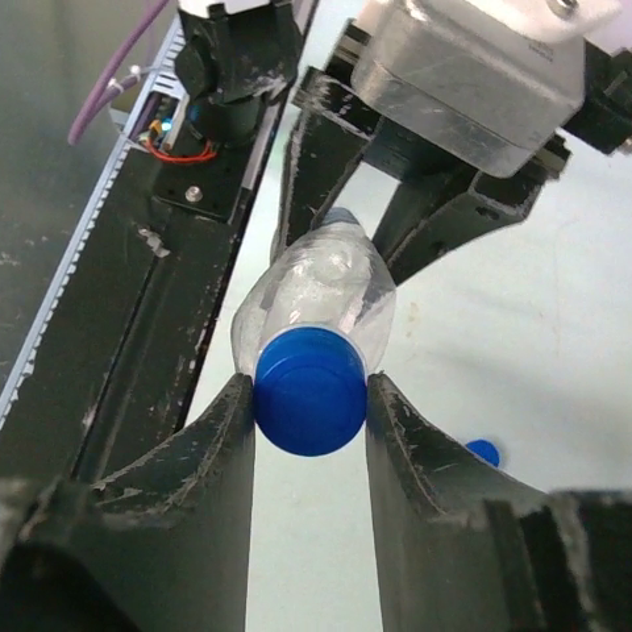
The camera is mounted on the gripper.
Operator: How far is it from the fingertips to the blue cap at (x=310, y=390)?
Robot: approx. 0.012 meters
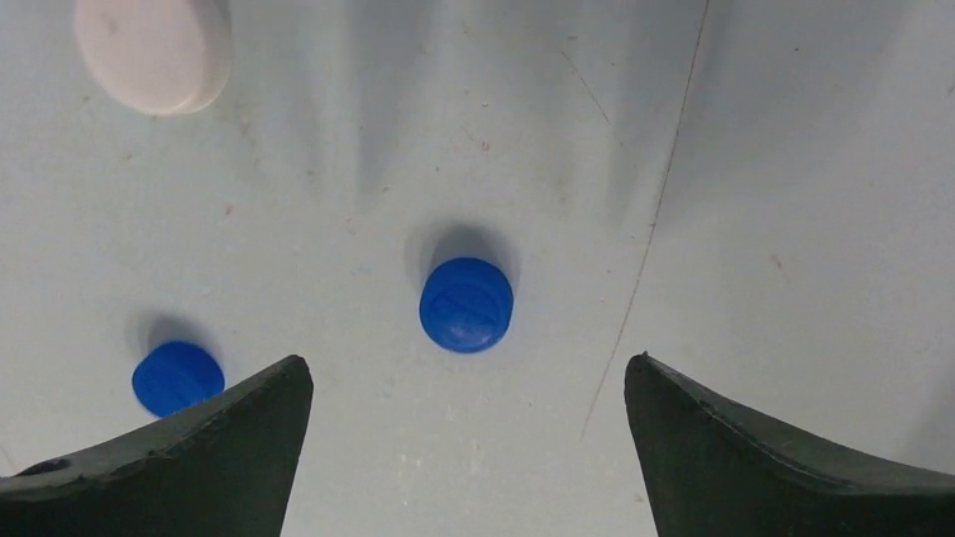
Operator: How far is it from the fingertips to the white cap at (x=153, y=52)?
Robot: approx. 0.124 meters
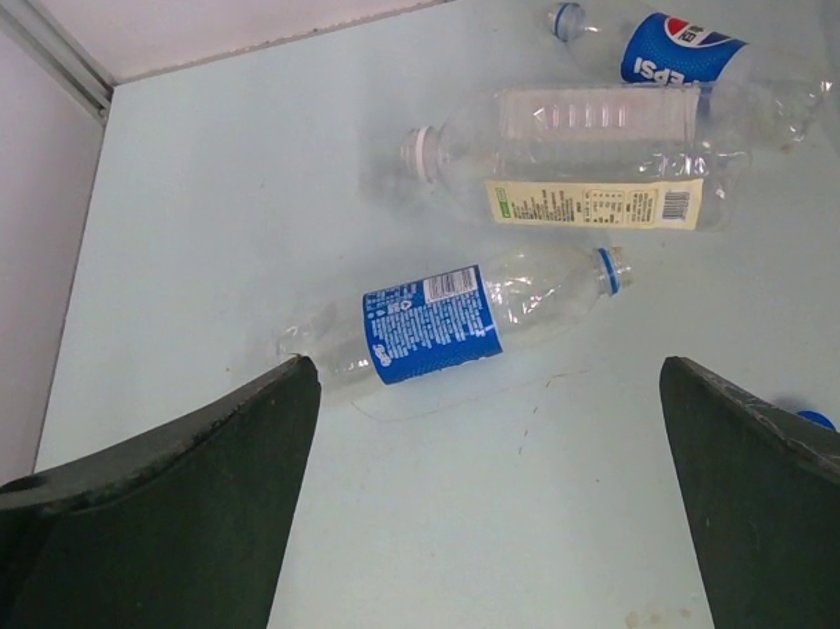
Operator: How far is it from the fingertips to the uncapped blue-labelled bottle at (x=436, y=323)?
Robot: approx. 0.207 meters
